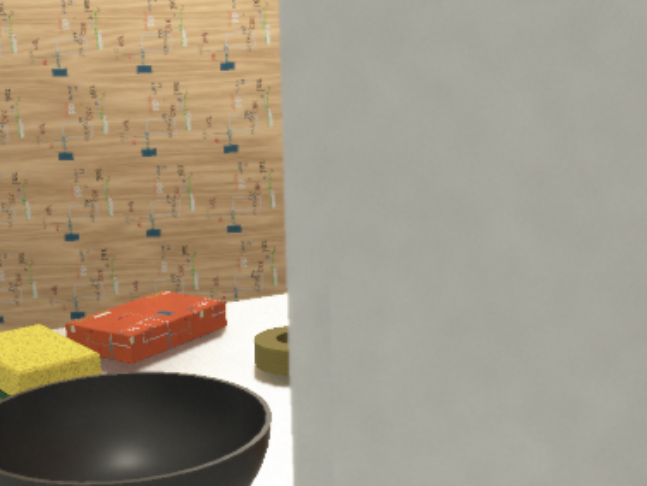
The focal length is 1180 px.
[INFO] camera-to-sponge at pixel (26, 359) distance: 81.1cm
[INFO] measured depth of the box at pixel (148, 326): 90.4cm
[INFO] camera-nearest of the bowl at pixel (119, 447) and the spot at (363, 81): The spot at (363, 81)
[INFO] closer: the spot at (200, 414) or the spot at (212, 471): The spot at (212, 471)
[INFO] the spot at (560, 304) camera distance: 21.8cm
